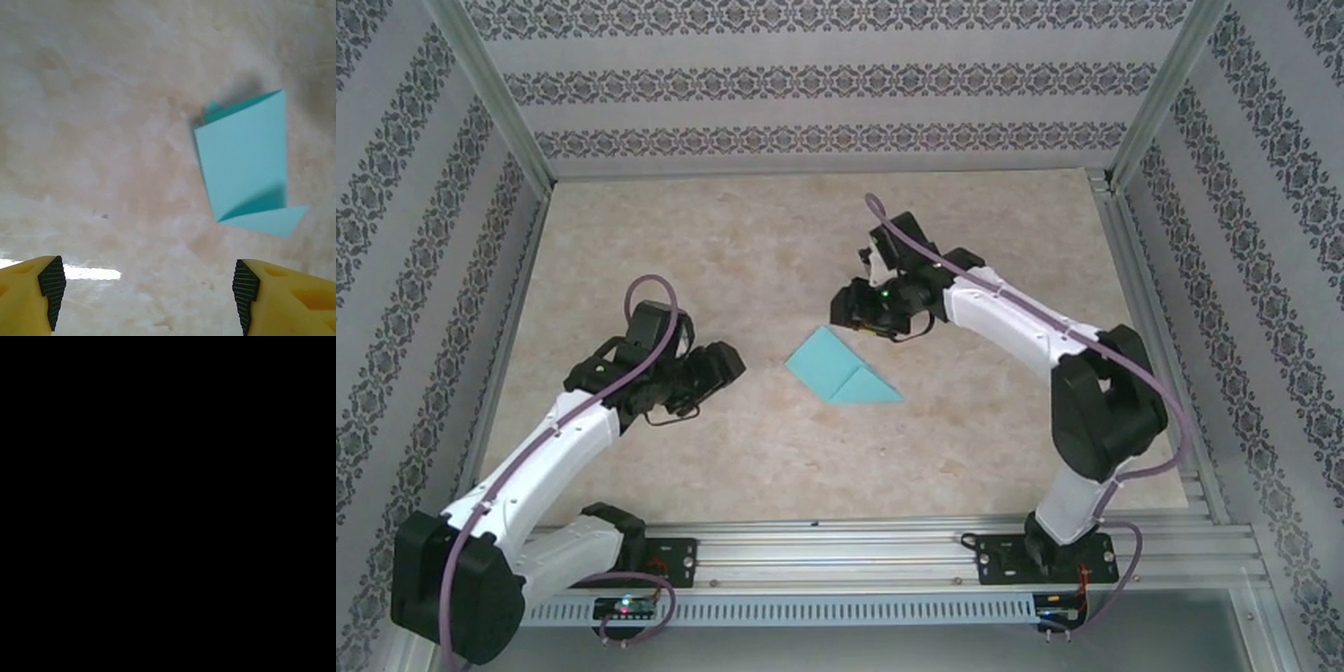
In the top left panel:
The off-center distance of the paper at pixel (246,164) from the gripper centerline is 9.4 cm to the right.
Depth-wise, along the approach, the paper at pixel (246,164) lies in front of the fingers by 17.3 cm.
